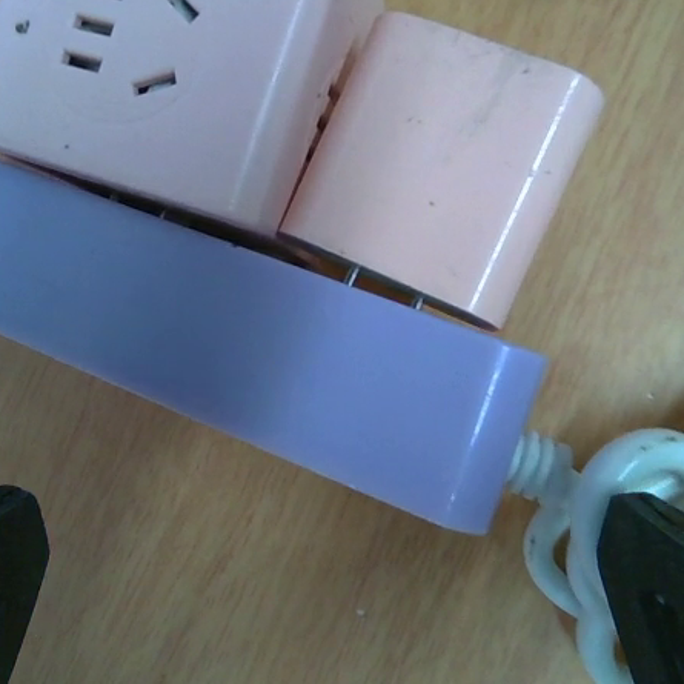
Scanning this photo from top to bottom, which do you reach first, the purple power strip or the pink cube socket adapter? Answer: The pink cube socket adapter
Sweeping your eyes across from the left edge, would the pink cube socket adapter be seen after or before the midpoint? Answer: Before
